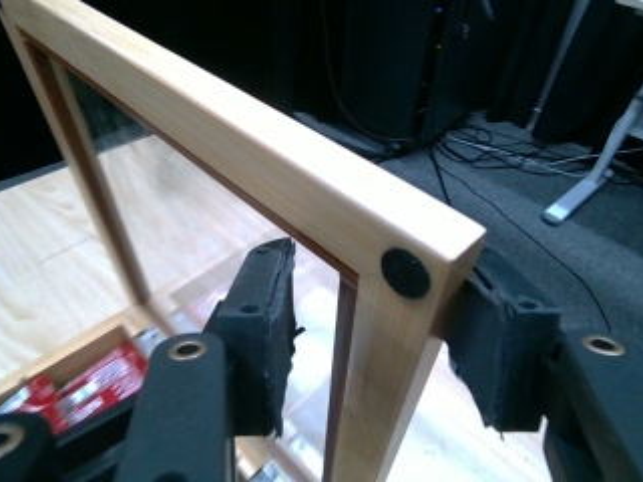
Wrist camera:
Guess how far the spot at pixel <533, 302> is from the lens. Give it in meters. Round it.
It's 0.07 m away.
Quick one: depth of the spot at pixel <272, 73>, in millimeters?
Maybe 1587 mm.
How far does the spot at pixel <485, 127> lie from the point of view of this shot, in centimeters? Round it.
203 cm.
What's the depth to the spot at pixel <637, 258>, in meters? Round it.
The spot at pixel <637, 258> sits about 1.44 m away.
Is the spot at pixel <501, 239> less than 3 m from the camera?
Yes.
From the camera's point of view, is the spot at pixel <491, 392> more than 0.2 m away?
No.
